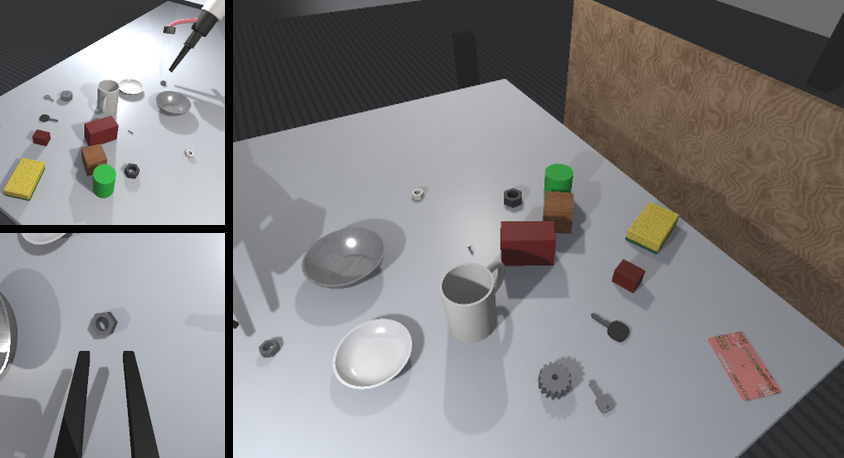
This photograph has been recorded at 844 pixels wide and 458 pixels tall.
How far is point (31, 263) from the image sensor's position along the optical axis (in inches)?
7.72

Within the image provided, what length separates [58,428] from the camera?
8.68 inches

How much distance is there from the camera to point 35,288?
0.20m

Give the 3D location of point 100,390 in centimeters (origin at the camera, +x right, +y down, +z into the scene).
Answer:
(-1.1, 4.4, 19.2)

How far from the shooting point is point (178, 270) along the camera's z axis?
149 millimetres

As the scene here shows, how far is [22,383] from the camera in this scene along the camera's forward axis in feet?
0.75

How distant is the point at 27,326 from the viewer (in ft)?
0.69

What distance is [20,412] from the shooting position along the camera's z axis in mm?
240

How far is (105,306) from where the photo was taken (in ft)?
0.58

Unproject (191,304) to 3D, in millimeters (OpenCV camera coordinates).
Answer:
(65, -32, 151)

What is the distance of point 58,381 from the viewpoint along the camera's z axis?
0.681 feet

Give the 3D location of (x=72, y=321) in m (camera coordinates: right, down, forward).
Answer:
(-0.039, -0.023, 0.189)
